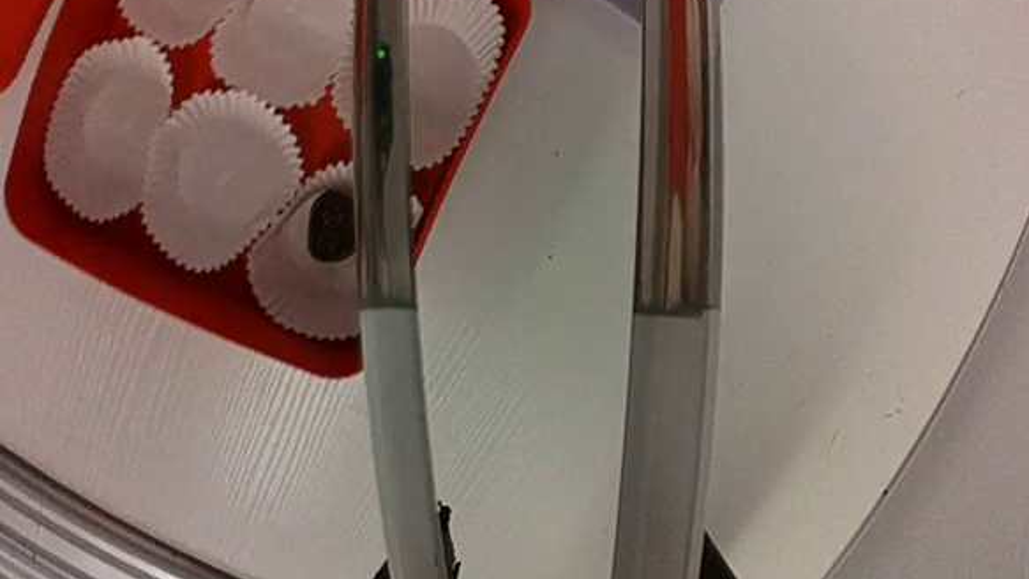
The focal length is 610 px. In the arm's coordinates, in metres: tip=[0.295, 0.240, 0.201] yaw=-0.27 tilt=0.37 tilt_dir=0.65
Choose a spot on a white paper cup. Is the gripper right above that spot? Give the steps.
White paper cup: pixel (225, 157)
Going straight down, the gripper lands at: (448, 269)
Gap right in the image ≈ -0.101 m
Gap up in the image ≈ 0.060 m
Image right, in the arm's axes = (cos(yaw), sin(yaw)) = (cos(-0.27), sin(-0.27)) = (0.964, -0.267)
Image up, in the arm's axes = (-sin(yaw), cos(yaw)) = (0.267, 0.964)
Move = gap right × image right + gap up × image up = -0.101 × (0.964, -0.267) + 0.060 × (0.267, 0.964) = (-0.081, 0.085) m
New position = tip + move = (0.295, 0.240) + (-0.081, 0.085) = (0.214, 0.325) m
Distance to move = √((-0.081)² + 0.085²) = 0.117 m
Lined up (within 0.02 m)? 0.117 ≥ 0.02, so no
